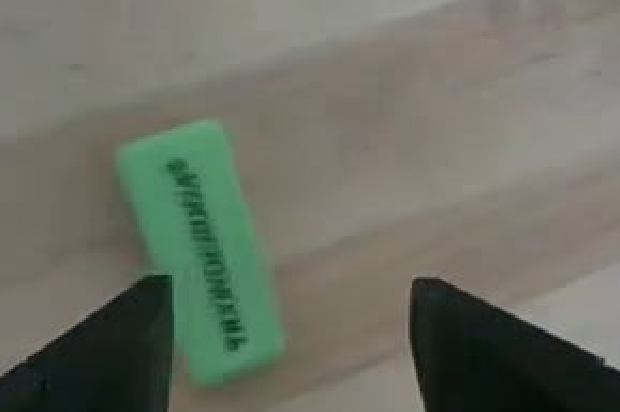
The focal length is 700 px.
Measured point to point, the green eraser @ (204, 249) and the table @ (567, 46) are 0.096 m apart.
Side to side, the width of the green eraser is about 0.021 m.
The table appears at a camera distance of 0.159 m.
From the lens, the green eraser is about 0.143 m away.
